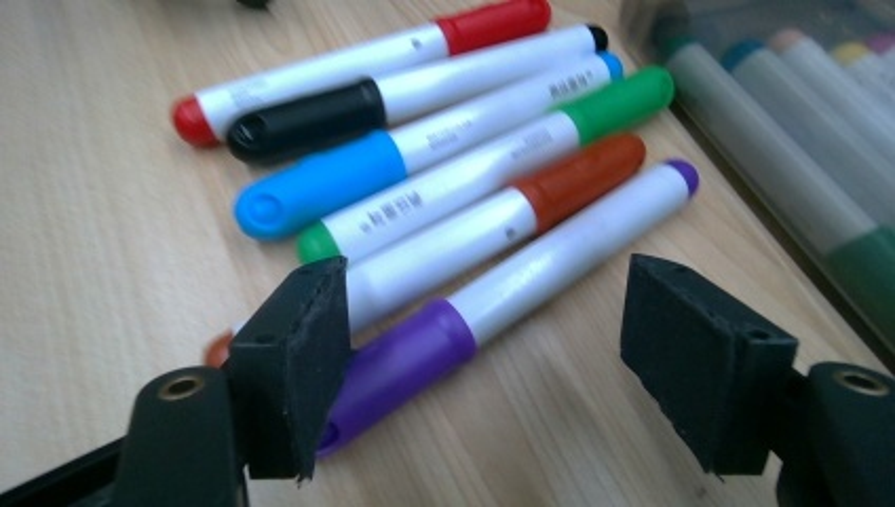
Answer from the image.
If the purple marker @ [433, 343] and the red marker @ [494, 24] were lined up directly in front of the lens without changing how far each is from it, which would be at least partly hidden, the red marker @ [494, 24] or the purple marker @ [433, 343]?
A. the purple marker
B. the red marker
B.
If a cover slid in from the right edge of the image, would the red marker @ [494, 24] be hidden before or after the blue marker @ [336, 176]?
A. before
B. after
A.
